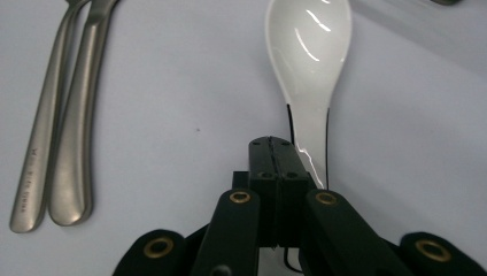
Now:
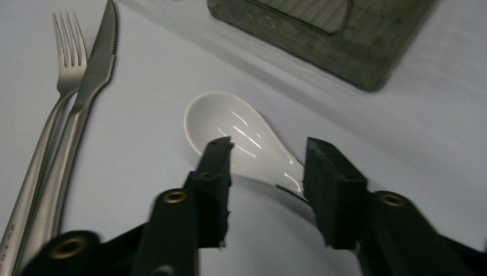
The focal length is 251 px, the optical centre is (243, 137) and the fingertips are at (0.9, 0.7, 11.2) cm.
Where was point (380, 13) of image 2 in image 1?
out of view
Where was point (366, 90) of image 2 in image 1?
[444, 3]
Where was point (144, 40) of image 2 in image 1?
out of view
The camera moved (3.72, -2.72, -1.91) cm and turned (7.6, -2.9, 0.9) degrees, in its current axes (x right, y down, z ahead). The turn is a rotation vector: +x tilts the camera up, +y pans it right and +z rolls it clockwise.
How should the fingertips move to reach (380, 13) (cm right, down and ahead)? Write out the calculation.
Match in image 1: out of view, so can't triangulate
Estimated depth ≈ 11.9 cm
Right of the camera ≈ 6.6 cm
Down from the camera ≈ -6.0 cm
Offset = (right, down, depth) - fingertips = (6.6, -6.0, 11.9) - (0.9, 0.7, 11.2) = (5.7, -6.7, 0.7) cm
Between the fingers? no
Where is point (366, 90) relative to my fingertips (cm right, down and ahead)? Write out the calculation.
Match in image 1: (444, 3)
Lens distortion: small
With the camera's turn undone = (444, 3) rotated by (-7.6, 2.9, -0.9) degrees = (451, 36)
Parallax in x = 451 - 366 = 85 px
Pixels from centre = 451 - 243 = 208 px
Depth = (focal length × move right - pixels from centre × move ahead) / parallax = (251 × 3.72 - 208 × (-1.91)) / 85 = (933.72 - (-397.28)) / 85 = 1331 / 85 = 15.7 cm
Right of the camera ≈ 7.8 cm
Down from the camera ≈ -3.0 cm
Offset = (right, down, depth) - fingertips = (7.8, -3.0, 15.7) - (0.9, 0.7, 11.2) = (6.9, -3.7, 4.5) cm
Between the fingers? no
